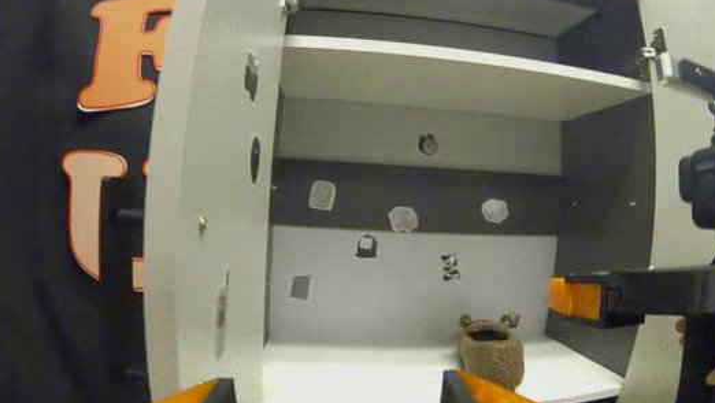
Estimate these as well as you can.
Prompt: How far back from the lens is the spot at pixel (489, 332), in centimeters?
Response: about 64.1 cm

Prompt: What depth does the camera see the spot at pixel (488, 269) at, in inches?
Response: about 30.5 in

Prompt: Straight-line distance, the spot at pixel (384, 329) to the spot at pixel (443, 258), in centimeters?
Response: about 18.0 cm

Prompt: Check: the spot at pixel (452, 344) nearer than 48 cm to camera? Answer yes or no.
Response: no

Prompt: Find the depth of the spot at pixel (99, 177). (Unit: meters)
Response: about 0.846 m

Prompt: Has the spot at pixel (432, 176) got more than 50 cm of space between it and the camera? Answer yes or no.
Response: yes

